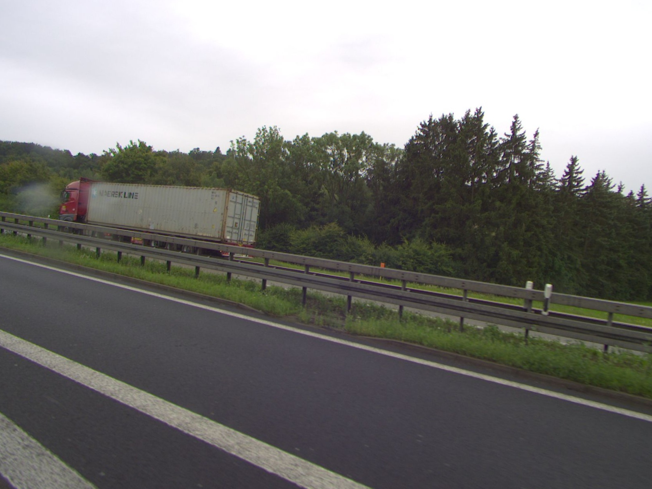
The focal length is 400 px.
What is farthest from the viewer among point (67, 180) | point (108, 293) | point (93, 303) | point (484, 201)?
point (67, 180)

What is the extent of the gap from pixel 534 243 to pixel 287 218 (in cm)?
3228

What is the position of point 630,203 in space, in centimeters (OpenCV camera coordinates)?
(4081, -537, 5276)

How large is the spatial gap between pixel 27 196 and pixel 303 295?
60.0 metres

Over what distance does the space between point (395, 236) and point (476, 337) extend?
156 ft

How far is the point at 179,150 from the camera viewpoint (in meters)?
39.4

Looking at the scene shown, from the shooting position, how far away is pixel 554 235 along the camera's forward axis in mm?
42858

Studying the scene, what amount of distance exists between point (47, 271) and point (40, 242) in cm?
650

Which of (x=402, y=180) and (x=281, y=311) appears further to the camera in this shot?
(x=402, y=180)

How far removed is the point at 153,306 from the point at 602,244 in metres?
54.6

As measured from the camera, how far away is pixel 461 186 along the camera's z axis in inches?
1901

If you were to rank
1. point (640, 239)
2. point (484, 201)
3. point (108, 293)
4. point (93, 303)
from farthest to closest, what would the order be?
1. point (640, 239)
2. point (484, 201)
3. point (108, 293)
4. point (93, 303)

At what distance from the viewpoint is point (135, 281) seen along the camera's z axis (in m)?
11.8

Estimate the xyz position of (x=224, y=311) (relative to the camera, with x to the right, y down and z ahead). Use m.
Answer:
(-2.18, 1.39, 8.69)

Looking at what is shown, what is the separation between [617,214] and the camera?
4950 cm

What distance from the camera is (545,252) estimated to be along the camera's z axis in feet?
141

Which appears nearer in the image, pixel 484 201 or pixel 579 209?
pixel 484 201

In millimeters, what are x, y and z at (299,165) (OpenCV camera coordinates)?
(-3466, -9948, 53216)

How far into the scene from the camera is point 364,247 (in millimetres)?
40926

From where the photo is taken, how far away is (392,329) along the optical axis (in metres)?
8.01

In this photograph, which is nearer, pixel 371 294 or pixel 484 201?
pixel 371 294

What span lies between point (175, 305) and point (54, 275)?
4.46 metres

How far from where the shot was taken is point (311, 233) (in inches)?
1783
